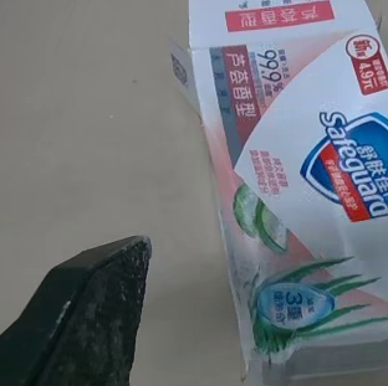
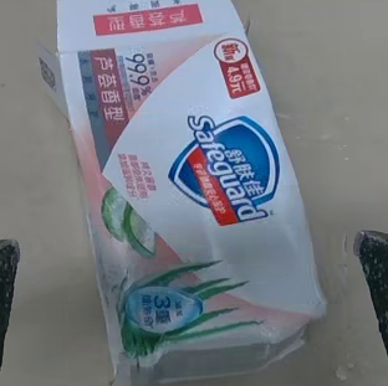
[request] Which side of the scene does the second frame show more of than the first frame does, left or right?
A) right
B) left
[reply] A)
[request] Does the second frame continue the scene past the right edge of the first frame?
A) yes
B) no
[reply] A)
